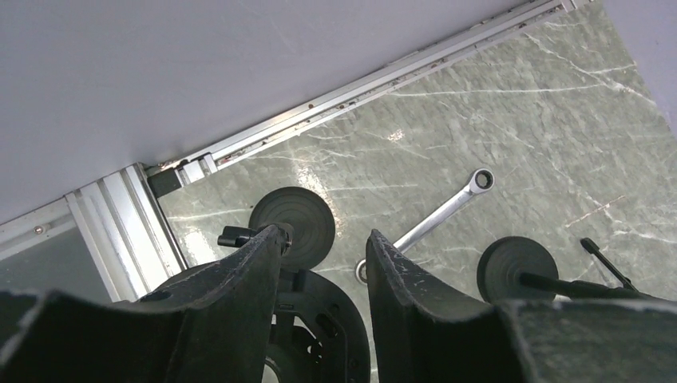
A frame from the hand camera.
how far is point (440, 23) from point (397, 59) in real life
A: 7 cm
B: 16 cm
A: 7 cm
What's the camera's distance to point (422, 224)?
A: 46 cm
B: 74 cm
A: 46 cm
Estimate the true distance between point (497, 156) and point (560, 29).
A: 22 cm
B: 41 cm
A: 22 cm
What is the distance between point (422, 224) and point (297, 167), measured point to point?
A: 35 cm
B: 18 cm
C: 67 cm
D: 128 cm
B: 18 cm
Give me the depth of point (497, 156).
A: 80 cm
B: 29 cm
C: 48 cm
C: 48 cm
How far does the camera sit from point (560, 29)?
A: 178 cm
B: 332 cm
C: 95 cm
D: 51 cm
D: 51 cm
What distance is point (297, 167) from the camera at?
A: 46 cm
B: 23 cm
A: 46 cm
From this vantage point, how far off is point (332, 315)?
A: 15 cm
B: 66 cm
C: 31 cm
A: 15 cm
